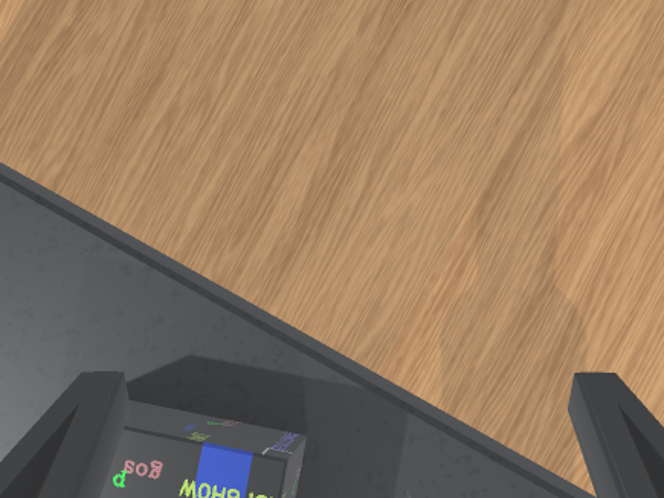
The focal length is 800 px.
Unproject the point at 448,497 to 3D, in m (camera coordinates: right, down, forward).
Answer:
(0.034, 0.072, 0.231)

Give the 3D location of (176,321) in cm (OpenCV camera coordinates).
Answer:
(-4.7, 2.2, 24.3)

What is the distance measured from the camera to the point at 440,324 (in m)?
0.874

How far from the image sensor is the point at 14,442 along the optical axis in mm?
247

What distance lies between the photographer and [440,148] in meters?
0.884

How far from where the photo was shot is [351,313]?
886mm

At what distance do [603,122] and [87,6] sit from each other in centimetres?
60.6

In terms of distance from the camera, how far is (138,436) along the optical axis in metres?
0.208

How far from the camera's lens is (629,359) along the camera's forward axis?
2.787ft

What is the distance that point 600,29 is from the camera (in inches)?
34.24

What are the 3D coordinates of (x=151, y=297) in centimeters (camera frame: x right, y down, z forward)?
(-5.4, 1.4, 24.4)

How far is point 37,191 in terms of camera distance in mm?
258

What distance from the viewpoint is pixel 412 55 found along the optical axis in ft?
2.927
